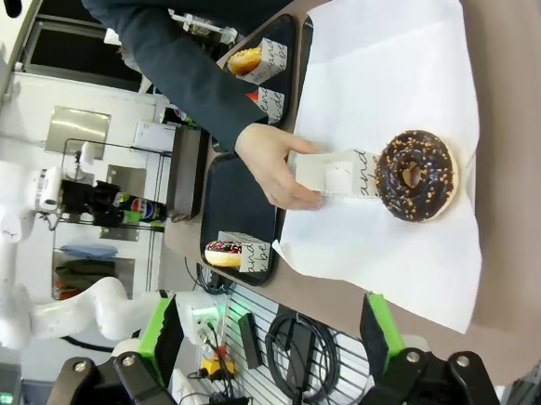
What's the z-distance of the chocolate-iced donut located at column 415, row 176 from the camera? 31.3 cm.
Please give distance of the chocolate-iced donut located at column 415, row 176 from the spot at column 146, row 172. 355.8 cm.
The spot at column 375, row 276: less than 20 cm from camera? No.
